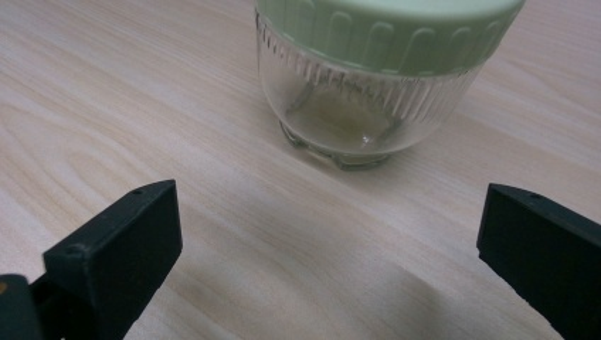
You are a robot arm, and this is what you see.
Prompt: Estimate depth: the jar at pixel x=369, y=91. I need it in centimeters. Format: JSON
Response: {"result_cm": 8.5}

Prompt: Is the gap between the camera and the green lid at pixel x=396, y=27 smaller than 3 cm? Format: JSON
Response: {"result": false}

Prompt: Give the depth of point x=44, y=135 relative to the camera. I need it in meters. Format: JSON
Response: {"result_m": 0.131}

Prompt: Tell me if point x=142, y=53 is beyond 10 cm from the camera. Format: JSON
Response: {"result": true}

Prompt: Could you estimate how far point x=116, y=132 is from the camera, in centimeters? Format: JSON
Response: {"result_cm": 13.5}

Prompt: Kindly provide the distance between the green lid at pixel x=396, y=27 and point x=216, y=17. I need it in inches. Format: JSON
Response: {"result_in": 6.3}

